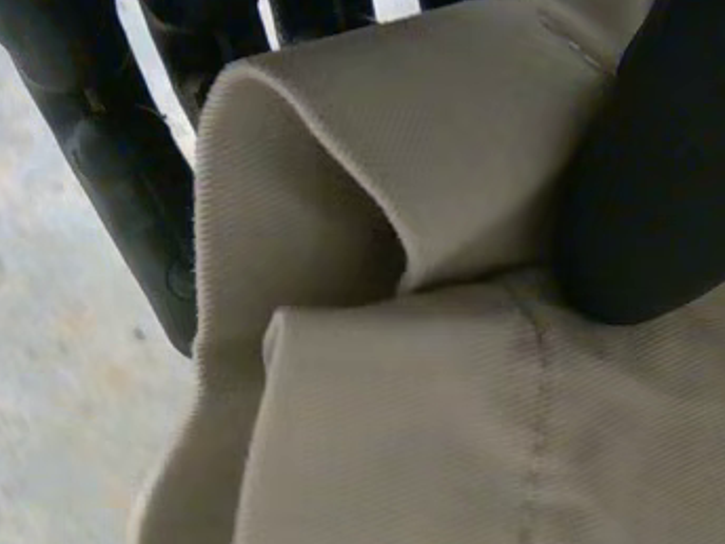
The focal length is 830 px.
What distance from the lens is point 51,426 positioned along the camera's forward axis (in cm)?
64.1

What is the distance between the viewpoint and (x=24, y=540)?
60.6cm

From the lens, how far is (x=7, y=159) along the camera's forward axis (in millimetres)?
761

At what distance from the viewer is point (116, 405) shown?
63.8cm

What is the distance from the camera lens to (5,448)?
25.25 inches

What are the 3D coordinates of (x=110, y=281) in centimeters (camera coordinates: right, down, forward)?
(-20.1, 0.9, 68.8)

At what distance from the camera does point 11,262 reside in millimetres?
713

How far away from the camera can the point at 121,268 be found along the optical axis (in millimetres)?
692

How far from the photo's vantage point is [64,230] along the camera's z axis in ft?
2.354

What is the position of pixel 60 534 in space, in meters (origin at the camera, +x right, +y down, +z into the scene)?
(-0.218, 0.191, 0.603)

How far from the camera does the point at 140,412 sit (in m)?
0.632
